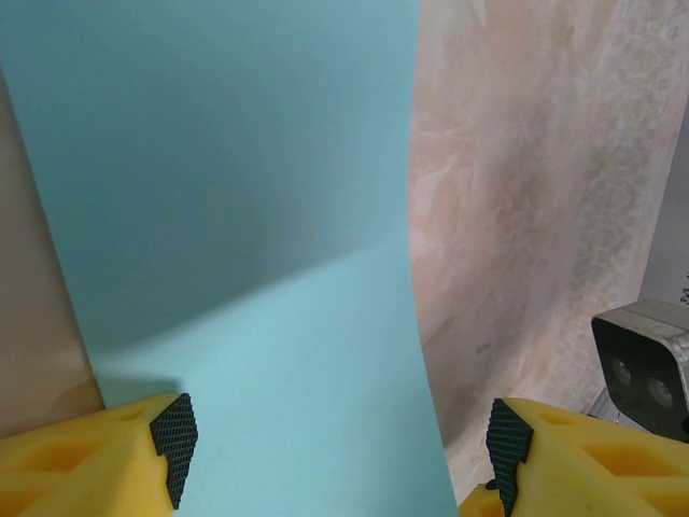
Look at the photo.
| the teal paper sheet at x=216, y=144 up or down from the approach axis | up |
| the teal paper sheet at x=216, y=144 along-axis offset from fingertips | 1.9 centimetres |
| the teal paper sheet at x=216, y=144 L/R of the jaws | left |
